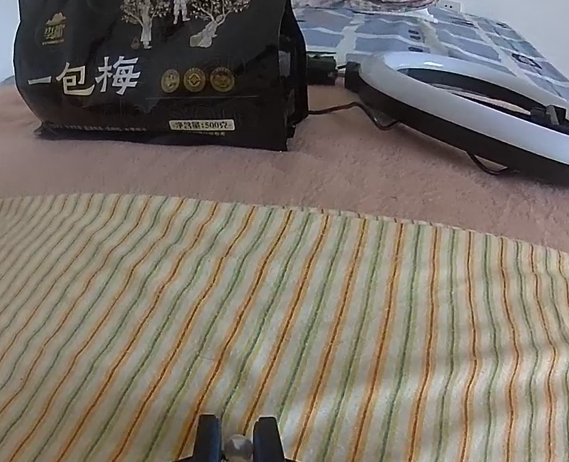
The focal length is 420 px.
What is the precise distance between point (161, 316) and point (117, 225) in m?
0.075

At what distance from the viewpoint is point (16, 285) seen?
7.01 inches

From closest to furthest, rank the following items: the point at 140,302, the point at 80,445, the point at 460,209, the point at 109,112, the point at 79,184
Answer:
1. the point at 80,445
2. the point at 140,302
3. the point at 460,209
4. the point at 79,184
5. the point at 109,112

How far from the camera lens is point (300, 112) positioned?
1.014 ft

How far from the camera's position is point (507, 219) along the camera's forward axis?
0.224 metres

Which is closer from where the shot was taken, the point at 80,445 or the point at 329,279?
the point at 80,445

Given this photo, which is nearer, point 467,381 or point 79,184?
point 467,381

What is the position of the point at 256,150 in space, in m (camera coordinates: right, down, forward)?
(-0.018, -0.054, 0.281)

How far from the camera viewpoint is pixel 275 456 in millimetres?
91

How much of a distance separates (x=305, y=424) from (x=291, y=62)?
0.705ft

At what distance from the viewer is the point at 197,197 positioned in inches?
9.26

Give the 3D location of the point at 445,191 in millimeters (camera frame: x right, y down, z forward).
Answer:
(98, -27, 243)

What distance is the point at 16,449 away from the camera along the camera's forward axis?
112 mm

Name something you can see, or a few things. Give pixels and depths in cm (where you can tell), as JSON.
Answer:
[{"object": "black snack bag", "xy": [157, 46], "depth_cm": 26.4}, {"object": "towel", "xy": [362, 320], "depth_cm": 16.1}, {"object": "ring light", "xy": [492, 115]}]

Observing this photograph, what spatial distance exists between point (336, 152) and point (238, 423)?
19.7cm

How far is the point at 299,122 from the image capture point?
31.5cm

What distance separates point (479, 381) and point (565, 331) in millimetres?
59

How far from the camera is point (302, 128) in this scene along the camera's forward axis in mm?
307
